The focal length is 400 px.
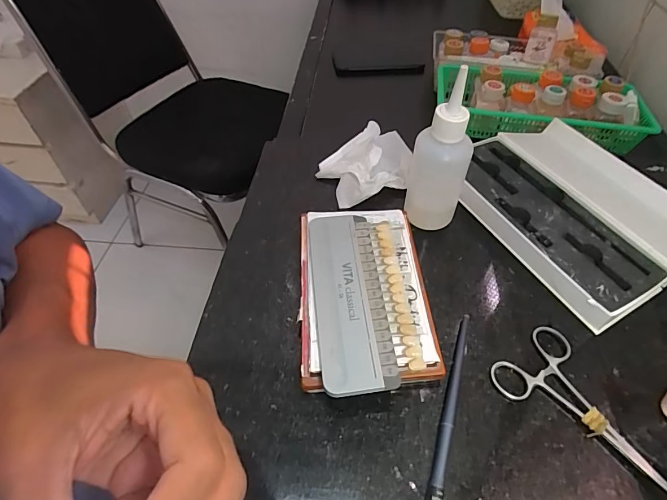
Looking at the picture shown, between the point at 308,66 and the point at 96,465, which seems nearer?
the point at 96,465

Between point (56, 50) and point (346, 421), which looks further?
point (56, 50)

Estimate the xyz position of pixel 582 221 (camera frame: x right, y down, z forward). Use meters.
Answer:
(0.224, -0.026, 0.340)

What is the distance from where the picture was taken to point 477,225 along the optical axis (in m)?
0.364

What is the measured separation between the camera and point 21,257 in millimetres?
297

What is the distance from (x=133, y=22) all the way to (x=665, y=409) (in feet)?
4.175

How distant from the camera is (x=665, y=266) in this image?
1.002 ft

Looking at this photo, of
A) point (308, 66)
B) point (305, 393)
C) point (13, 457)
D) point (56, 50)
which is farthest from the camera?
point (56, 50)

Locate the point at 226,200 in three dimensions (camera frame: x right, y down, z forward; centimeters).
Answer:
(-23.9, -11.5, 92.6)

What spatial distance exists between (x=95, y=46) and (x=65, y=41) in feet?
0.190

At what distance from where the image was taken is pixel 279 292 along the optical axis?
0.327 metres

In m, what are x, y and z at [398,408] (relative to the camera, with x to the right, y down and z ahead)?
(0.044, 0.105, 0.267)

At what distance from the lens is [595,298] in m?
0.293

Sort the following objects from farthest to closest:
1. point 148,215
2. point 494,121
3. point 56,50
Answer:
point 148,215
point 56,50
point 494,121

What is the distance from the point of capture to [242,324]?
12.23 inches

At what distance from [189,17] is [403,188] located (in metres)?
1.111

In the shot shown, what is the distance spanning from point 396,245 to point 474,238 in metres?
0.083

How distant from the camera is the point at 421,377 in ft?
0.880

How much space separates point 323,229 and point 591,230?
0.236m

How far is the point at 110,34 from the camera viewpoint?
1021mm

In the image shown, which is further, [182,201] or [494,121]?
[182,201]

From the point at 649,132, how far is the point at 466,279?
0.386m

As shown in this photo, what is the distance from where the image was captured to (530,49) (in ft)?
1.925
